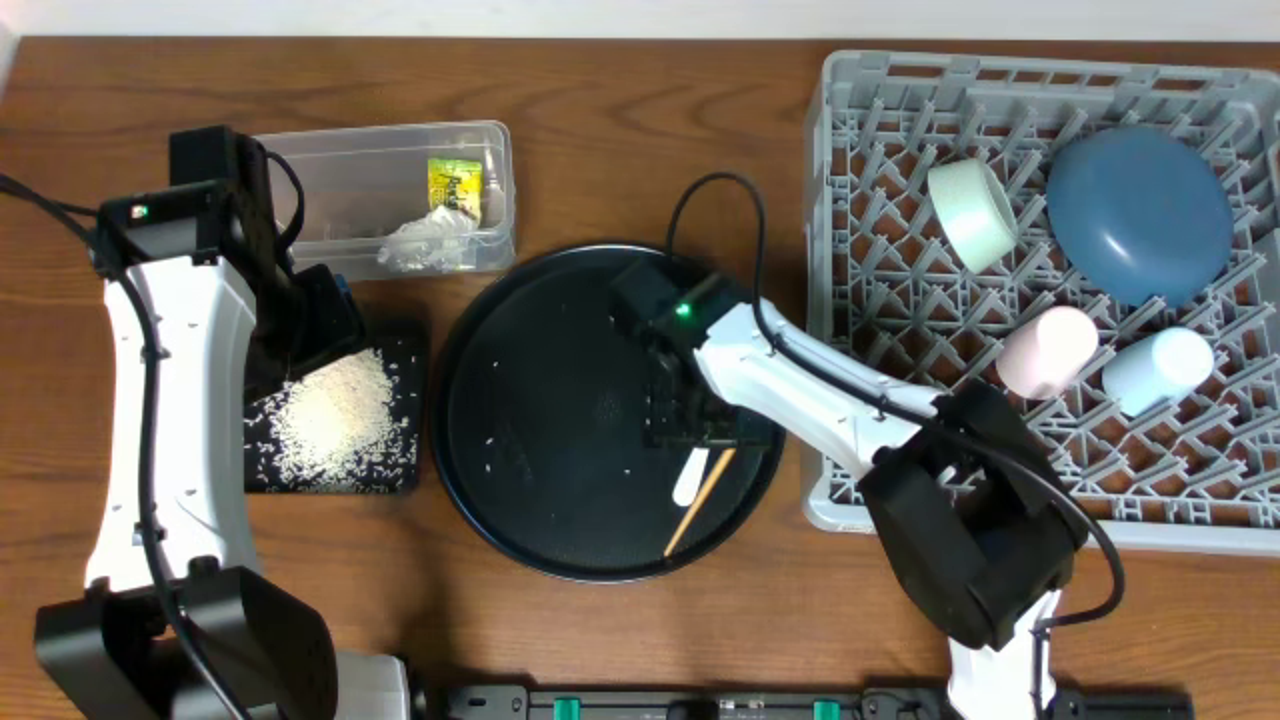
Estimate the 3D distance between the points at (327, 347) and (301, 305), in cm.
4.4
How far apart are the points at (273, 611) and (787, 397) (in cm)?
31.0
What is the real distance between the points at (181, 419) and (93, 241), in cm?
14.3
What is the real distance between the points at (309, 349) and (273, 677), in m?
0.306
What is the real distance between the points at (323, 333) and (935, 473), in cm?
44.1
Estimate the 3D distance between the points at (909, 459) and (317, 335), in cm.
43.4
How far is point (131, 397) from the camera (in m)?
0.452
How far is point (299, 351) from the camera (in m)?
0.666
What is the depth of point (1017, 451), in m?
0.489
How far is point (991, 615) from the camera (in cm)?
48.8
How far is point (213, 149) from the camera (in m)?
0.581
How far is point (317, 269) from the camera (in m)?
0.691
